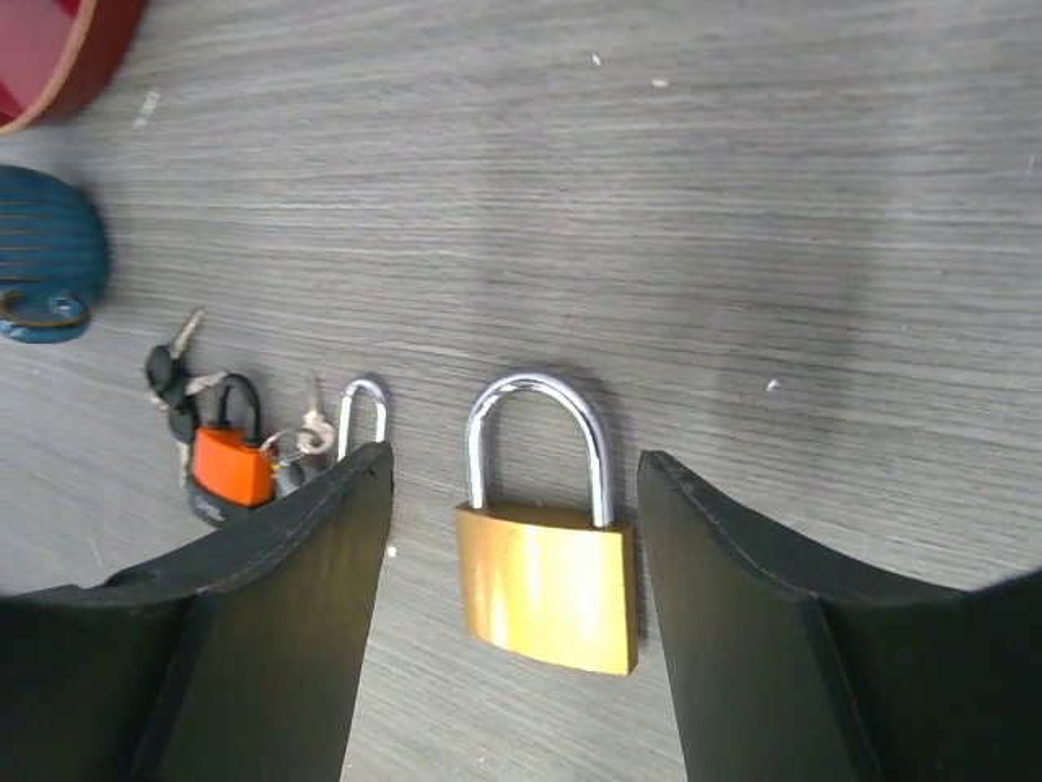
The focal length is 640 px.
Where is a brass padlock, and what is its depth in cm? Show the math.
Location: (544, 571)
Endpoints: (534, 371), (552, 662)
Apparent size = √((552 − 534)² + (662 − 371)²) = 292 px
True size ≈ 9.8 cm
Distance = focal length × true size ÷ apparent size = 640 × 9.8 ÷ 292 = 21.5 cm
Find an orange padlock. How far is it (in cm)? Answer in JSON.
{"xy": [230, 484], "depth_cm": 29.1}
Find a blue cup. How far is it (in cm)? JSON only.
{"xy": [52, 232], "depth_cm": 31.5}
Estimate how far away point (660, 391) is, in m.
0.197
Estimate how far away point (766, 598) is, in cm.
7.3
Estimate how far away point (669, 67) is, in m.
0.176
